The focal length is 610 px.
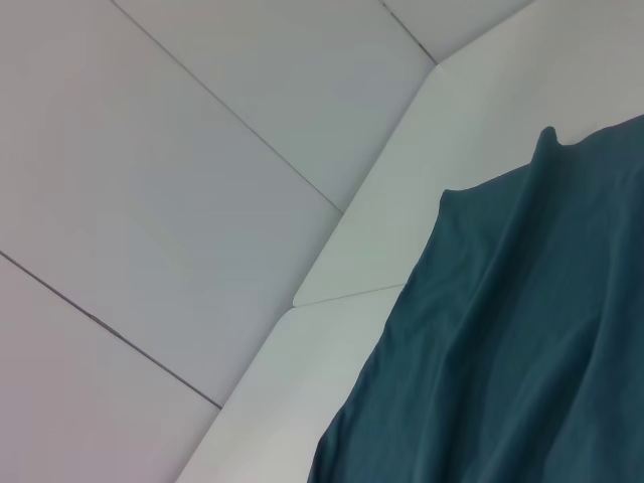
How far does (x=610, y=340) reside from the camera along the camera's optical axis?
1.320ft

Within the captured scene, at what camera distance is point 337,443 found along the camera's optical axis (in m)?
0.569

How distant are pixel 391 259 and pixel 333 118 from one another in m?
0.430

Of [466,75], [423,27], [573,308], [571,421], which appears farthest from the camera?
[423,27]

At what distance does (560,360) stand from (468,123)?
0.524 meters

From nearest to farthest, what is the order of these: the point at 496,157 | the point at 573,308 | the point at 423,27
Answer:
the point at 573,308
the point at 496,157
the point at 423,27

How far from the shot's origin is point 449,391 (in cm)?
47.1

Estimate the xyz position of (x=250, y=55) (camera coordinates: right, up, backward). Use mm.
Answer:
(-133, 324, -1051)

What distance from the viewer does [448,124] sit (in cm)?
94.2

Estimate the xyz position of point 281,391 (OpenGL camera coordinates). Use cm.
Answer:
(-5.8, -18.5, -76.4)

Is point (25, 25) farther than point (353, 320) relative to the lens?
Yes

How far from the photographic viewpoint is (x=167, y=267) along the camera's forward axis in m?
0.897

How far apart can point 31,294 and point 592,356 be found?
0.684m

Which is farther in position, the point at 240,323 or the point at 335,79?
the point at 335,79

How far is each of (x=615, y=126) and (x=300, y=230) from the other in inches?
21.90

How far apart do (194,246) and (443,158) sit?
1.279 ft

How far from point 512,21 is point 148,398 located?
2.740 feet

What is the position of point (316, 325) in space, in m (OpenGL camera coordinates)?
(-0.015, -0.109, -0.813)

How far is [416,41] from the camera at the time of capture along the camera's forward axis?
4.017ft

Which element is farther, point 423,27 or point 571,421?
point 423,27

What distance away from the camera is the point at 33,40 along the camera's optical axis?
87.2 centimetres

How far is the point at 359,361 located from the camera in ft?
2.153

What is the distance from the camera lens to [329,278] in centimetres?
89.3
